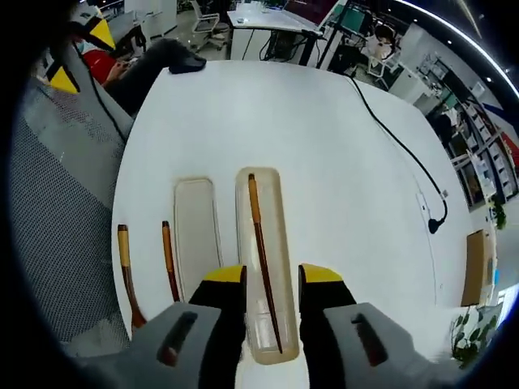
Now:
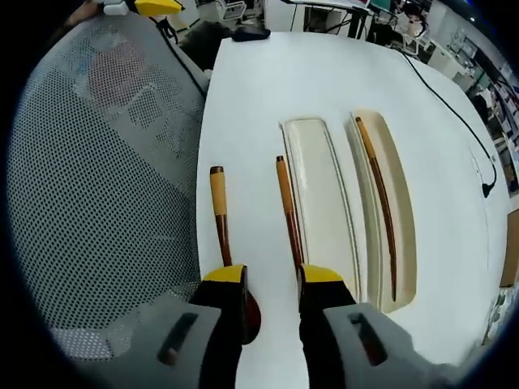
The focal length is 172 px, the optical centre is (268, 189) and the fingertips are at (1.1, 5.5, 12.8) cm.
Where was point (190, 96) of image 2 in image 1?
[111, 143]
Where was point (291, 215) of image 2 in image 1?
[172, 274]
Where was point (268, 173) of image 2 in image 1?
[159, 234]
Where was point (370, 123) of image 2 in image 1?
[265, 179]
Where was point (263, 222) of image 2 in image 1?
[155, 277]
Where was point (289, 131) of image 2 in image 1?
[176, 193]
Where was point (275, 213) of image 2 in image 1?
[161, 271]
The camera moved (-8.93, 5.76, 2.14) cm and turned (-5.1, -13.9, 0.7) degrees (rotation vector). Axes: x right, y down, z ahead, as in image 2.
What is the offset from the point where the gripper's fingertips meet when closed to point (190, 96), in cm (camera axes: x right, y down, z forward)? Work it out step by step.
Match in image 1: (111, 143)
Lens distortion: too large to triangulate
Depth by eye ~ 21.9 cm
Right of the camera ~ -12.0 cm
Down from the camera ~ -14.6 cm
From the fingertips = (right, down, depth) - fingertips = (-12.0, -14.6, 21.9) - (1.1, 5.5, 12.8) = (-13.1, -20.1, 9.1) cm
Is that point where the fingertips would close? no
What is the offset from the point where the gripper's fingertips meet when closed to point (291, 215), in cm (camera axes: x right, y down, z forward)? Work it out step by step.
Match in image 1: (172, 274)
Lens distortion: too large to triangulate
Depth by eye ~ 16.4 cm
Right of the camera = (x - centre x) * depth / focal length = (291 - 268) * 16.4 / 172 = 2.2 cm
Down from the camera = (y - centre y) * depth / focal length = (215 - 189) * 16.4 / 172 = 2.5 cm
From the fingertips = (right, down, depth) - fingertips = (2.2, 2.5, 16.4) - (1.1, 5.5, 12.8) = (1.1, -3.0, 3.6) cm
Is that point where the fingertips would close? no
